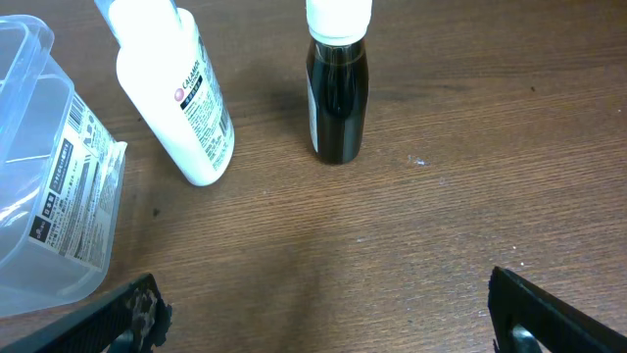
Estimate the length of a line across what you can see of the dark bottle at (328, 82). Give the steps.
True span: about 3.3 cm
Edge pixels: (308, 82), (367, 82)
Span in the image = 367 - 308 = 59 px
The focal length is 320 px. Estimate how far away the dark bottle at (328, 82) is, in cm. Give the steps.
Depth = focal length * true span / span in the image = 320 * 3.3 / 59 = 17.9 cm
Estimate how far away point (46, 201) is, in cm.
14.5
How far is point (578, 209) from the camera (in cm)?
20.0
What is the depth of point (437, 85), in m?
0.262
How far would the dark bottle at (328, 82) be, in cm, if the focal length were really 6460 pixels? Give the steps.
Depth = focal length * true span / span in the image = 6460 * 3.3 / 59 = 361.3 cm
